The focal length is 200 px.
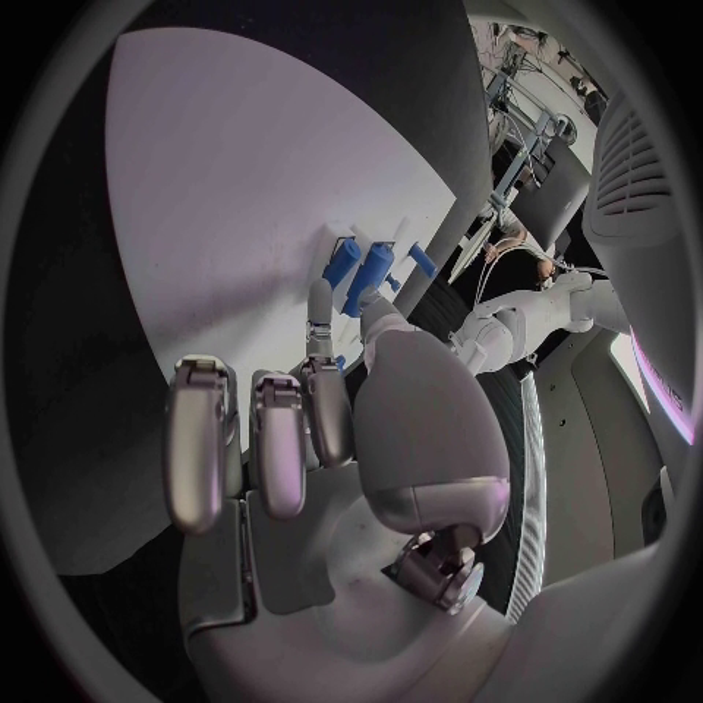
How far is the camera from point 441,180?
19.2 centimetres

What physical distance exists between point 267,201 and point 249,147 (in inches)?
0.98

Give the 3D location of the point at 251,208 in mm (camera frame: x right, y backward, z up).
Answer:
(-45, -78, 54)

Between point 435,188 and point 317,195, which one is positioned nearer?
point 317,195

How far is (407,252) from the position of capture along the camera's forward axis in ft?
0.83

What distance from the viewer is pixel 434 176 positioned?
0.17 meters

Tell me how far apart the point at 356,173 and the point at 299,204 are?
4.4 centimetres

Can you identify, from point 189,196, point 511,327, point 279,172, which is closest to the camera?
point 189,196

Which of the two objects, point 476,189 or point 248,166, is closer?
point 248,166

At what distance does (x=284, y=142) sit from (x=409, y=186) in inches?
5.35

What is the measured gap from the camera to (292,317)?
166mm

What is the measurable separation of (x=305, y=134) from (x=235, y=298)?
8.1cm

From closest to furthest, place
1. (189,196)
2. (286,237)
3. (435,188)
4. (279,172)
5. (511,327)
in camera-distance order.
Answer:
1. (189,196)
2. (279,172)
3. (286,237)
4. (435,188)
5. (511,327)

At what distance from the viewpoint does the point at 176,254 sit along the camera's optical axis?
61mm

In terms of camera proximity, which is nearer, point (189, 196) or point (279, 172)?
point (189, 196)

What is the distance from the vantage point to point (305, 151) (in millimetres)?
77

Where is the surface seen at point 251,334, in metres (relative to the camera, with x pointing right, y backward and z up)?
(-0.071, -0.138, 0.009)

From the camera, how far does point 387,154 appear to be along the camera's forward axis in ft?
0.37

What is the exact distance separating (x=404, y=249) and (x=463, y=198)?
216mm

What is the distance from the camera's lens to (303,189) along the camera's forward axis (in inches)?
3.62

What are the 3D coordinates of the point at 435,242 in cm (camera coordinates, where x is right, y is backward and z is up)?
(18.8, -36.7, 18.2)

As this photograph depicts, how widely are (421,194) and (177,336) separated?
0.778 ft

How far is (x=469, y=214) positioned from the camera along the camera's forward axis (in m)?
0.43
